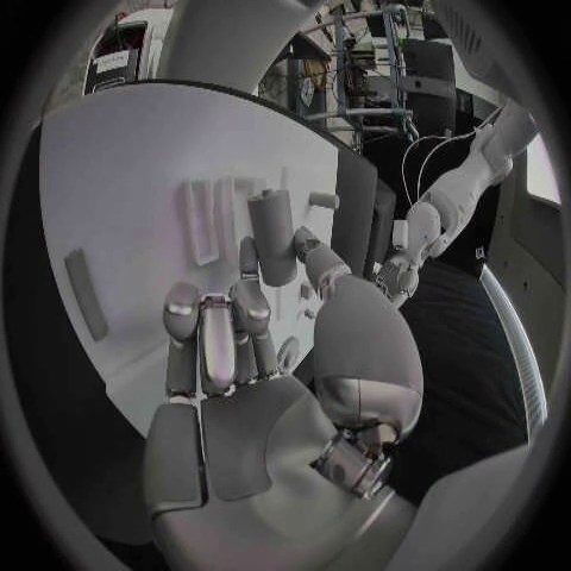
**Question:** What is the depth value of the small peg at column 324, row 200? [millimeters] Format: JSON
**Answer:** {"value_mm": 198}

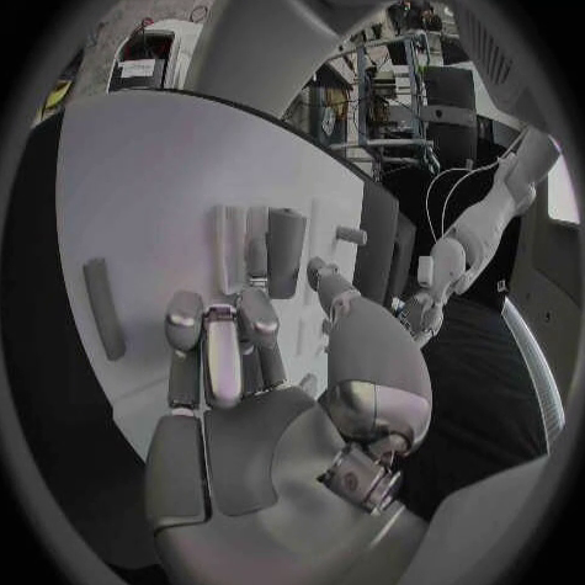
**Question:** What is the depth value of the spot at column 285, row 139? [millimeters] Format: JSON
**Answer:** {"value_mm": 136}

